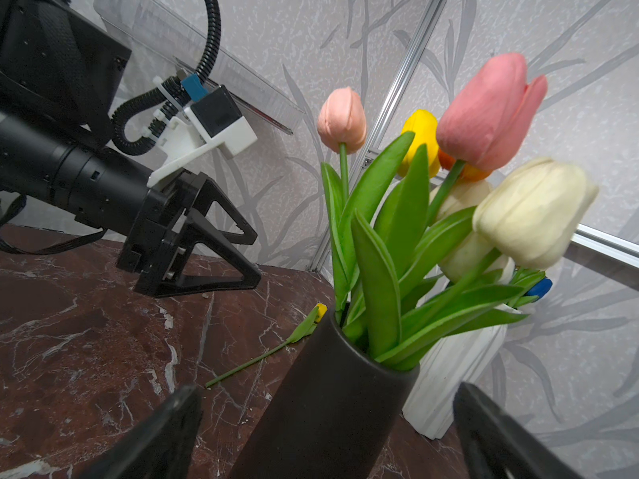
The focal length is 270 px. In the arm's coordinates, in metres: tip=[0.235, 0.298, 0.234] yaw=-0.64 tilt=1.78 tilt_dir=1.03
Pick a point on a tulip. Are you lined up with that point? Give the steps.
Tulip: pixel (527, 218)
Going straight down, the gripper lands: below the image
Gap right in the image ≈ 0.048 m
Gap up in the image ≈ 0.022 m
Image right, in the arm's axes = (cos(yaw), sin(yaw)) = (cos(-0.64), sin(-0.64)) = (0.802, -0.597)
Image up, in the arm's axes = (-sin(yaw), cos(yaw)) = (0.597, 0.802)
Move = gap right × image right + gap up × image up = 0.048 × (0.802, -0.597) + 0.022 × (0.597, 0.802) = (0.052, -0.011) m
Goal = tip + move = (0.235, 0.298) + (0.052, -0.011) = (0.287, 0.287) m
Length of the move = √(0.052² + (-0.011)²) = 0.053 m
Lined up (within 0.02 m)? 0.053 ≥ 0.02, so no
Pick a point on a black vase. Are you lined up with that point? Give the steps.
Black vase: pixel (319, 434)
Going straight down, the gripper lands: below the image
Gap right in the image ≈ 0.031 m
Gap up in the image ≈ 0.057 m
Image right, in the arm's axes = (cos(yaw), sin(yaw)) = (cos(-0.64), sin(-0.64)) = (0.802, -0.597)
Image up, in the arm's axes = (-sin(yaw), cos(yaw)) = (0.597, 0.802)
Move = gap right × image right + gap up × image up = 0.031 × (0.802, -0.597) + 0.057 × (0.597, 0.802) = (0.059, 0.027) m
Goal = tip + move = (0.235, 0.298) + (0.059, 0.027) = (0.294, 0.325) m
Length of the move = √(0.059² + 0.027²) = 0.065 m
Lined up (within 0.02 m)? 0.065 ≥ 0.02, so no
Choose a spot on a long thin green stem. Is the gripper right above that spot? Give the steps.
Long thin green stem: pixel (455, 172)
Going straight down, the gripper lands: below the image
Gap right in the image ≈ 0.030 m
Gap up in the image ≈ 0.058 m
Image right, in the arm's axes = (cos(yaw), sin(yaw)) = (cos(-0.64), sin(-0.64)) = (0.802, -0.597)
Image up, in the arm's axes = (-sin(yaw), cos(yaw)) = (0.597, 0.802)
Move = gap right × image right + gap up × image up = 0.030 × (0.802, -0.597) + 0.058 × (0.597, 0.802) = (0.059, 0.029) m
Goal = tip + move = (0.235, 0.298) + (0.059, 0.029) = (0.294, 0.327) m
Length of the move = √(0.059² + 0.029²) = 0.066 m
Lined up (within 0.02 m)? 0.066 ≥ 0.02, so no
